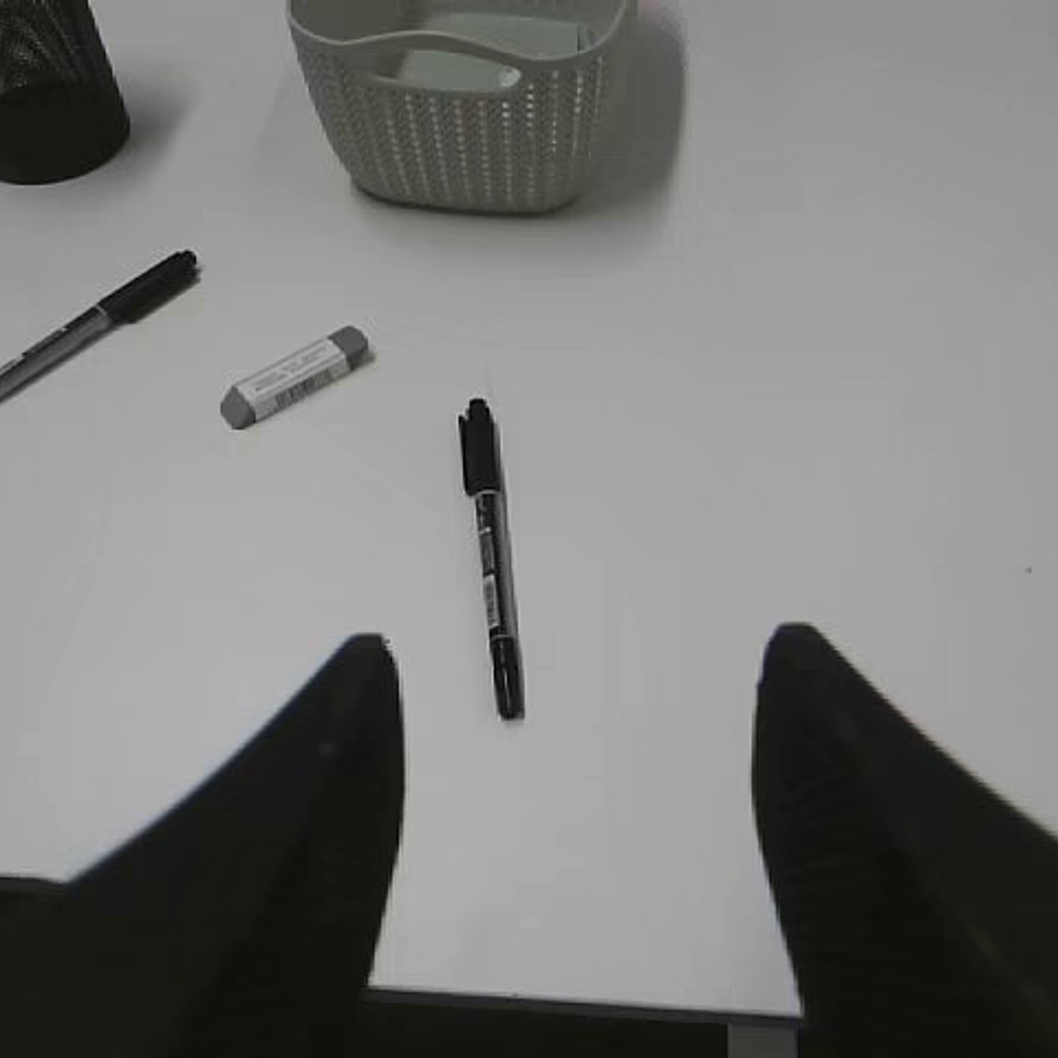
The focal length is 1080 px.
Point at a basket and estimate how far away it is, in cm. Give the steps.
Pixel: (463, 133)
Edge pixels: (316, 108), (622, 108)
Size in the image = 622 − 316 = 306 px
Actual size ≈ 13.8 cm
Depth = focal length × actual size ÷ size in the image = 1080 × 13.8 ÷ 306 = 48.7 cm
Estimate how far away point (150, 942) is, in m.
0.067
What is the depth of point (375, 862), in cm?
10.6
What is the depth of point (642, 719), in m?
0.364
